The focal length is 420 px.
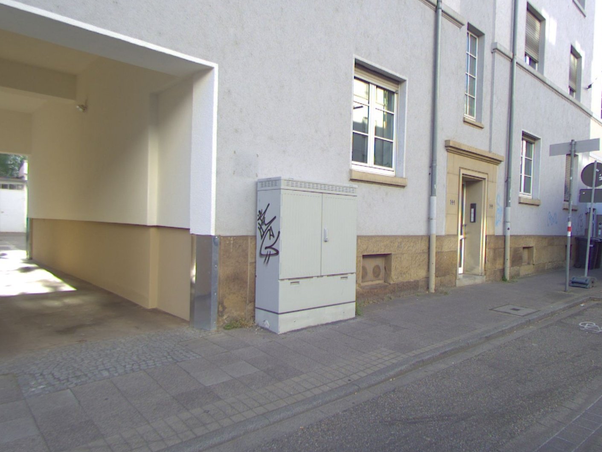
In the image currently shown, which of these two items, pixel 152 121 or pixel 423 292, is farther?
pixel 423 292

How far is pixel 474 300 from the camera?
7.47 m

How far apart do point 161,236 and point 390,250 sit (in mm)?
3826

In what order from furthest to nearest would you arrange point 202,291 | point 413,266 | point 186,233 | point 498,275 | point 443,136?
point 498,275
point 443,136
point 413,266
point 186,233
point 202,291

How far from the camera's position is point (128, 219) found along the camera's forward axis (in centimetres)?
687

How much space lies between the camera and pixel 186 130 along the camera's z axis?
5.62m

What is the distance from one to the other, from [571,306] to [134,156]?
7.96m

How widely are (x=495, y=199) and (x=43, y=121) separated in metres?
11.8

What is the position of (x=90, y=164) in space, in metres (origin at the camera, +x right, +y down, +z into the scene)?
(-4.09, -1.15, 8.41)

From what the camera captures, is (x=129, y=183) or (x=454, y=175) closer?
(x=129, y=183)

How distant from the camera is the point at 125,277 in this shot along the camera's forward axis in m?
7.21

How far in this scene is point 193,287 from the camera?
536 cm

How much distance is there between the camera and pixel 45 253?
1171 centimetres

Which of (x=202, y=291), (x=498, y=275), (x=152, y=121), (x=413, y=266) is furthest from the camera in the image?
(x=498, y=275)

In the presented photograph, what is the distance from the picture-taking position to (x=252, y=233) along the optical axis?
5.51 metres

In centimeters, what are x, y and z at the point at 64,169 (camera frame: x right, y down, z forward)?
(-537, -123, 987)

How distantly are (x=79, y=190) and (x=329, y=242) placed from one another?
6024 mm

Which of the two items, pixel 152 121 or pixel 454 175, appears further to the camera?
pixel 454 175

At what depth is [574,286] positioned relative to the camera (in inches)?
371

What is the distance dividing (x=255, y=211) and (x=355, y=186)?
1.48 meters

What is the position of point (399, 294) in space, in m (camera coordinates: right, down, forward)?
(1.79, 1.19, 7.58)

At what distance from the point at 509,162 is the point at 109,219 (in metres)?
9.36

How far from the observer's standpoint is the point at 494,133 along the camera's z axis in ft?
32.9
